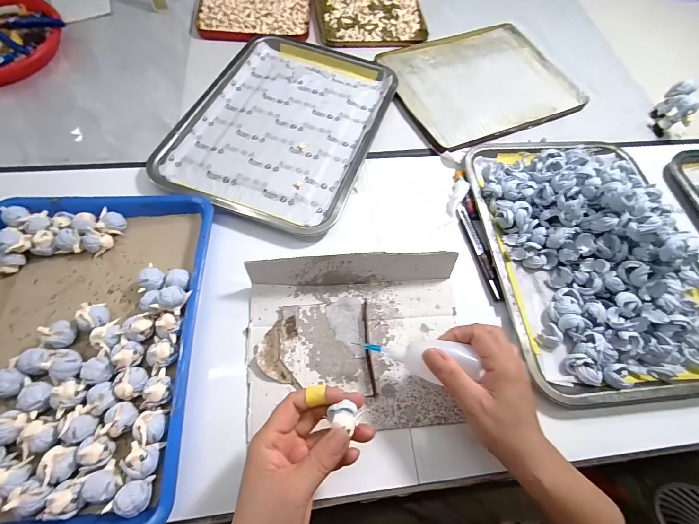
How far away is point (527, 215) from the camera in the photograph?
0.397m

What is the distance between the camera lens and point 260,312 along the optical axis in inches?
13.78

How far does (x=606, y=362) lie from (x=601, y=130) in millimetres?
378

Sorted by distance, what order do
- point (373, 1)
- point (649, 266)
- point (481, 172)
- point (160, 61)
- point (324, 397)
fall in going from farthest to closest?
1. point (373, 1)
2. point (160, 61)
3. point (481, 172)
4. point (649, 266)
5. point (324, 397)

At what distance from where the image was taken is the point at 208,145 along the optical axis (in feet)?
1.460

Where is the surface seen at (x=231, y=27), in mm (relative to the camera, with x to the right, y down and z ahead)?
(-203, -404, 548)

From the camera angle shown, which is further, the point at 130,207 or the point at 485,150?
the point at 485,150

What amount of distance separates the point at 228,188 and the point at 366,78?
297 millimetres

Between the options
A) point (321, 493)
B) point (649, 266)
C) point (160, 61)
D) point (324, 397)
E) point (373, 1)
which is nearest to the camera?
point (324, 397)

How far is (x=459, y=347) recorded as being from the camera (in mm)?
292

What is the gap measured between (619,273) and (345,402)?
0.333 meters

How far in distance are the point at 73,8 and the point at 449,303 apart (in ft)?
2.553

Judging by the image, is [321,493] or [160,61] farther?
[160,61]

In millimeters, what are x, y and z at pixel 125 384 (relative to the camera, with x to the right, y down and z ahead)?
(-204, 112, 290)

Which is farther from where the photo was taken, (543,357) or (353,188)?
(353,188)

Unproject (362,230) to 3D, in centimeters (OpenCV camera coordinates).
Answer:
(1.7, -3.9, 39.7)

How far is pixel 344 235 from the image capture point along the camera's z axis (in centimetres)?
38.7

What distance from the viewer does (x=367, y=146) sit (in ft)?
1.433

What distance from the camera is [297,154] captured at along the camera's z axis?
44.7cm

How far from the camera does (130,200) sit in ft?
1.240

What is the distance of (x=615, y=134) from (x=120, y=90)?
762 mm

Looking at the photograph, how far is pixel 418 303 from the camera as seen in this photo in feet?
1.211

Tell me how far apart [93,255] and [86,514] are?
0.818 ft
